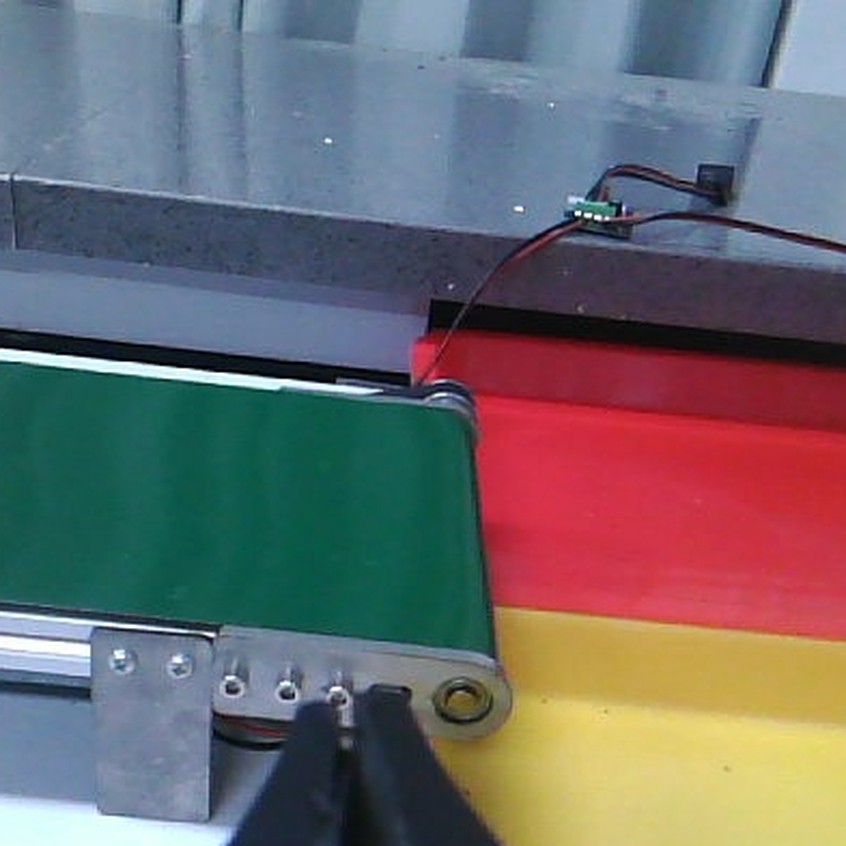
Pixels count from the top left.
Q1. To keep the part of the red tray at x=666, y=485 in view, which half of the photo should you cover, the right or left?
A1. left

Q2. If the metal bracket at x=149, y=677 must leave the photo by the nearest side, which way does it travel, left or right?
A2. left

